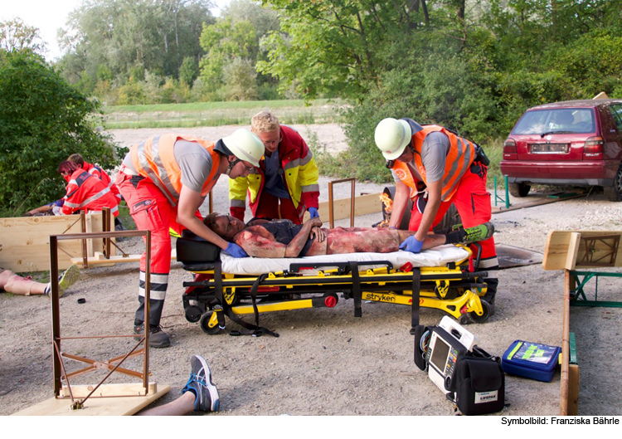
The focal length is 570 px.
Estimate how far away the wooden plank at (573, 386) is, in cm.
289.6
